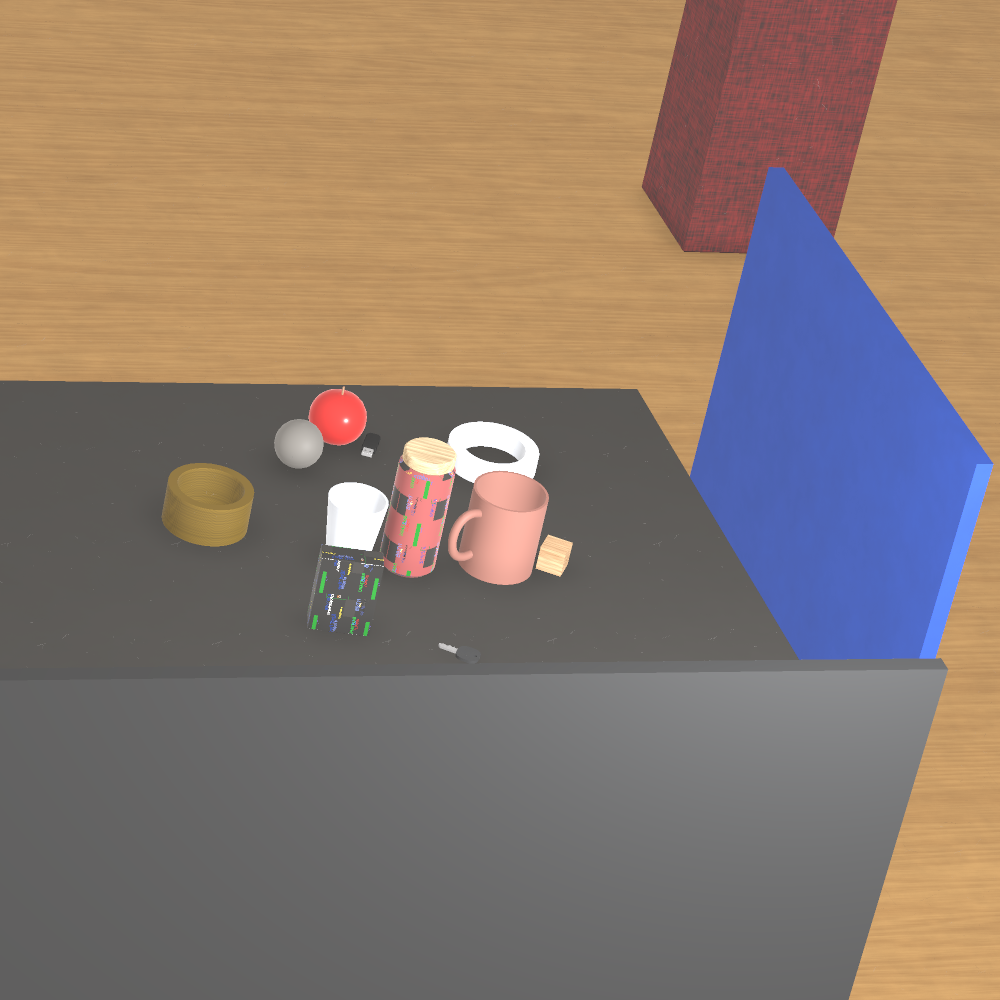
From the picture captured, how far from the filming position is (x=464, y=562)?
15.388 feet

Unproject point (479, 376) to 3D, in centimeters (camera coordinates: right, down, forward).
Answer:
(-3.4, -20.3, 684.2)

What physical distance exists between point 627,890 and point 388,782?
329 millimetres

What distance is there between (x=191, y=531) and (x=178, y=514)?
0.02m

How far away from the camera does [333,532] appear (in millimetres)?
4623

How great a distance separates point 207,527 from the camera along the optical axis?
461.9 centimetres

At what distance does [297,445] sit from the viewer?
4.77 m

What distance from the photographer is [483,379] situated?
6.84m

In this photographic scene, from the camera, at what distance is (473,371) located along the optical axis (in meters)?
6.85

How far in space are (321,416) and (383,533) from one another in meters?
0.19

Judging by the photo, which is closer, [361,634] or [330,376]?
[361,634]

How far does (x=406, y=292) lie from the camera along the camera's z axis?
23.090 ft

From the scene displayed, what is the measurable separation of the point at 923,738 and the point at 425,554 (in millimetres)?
615

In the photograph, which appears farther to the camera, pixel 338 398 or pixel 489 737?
pixel 338 398

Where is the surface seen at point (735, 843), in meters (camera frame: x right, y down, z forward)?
(0.248, 0.362, 4.394)

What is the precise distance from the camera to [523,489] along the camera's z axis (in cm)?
470.8

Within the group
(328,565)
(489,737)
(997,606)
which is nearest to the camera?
(489,737)

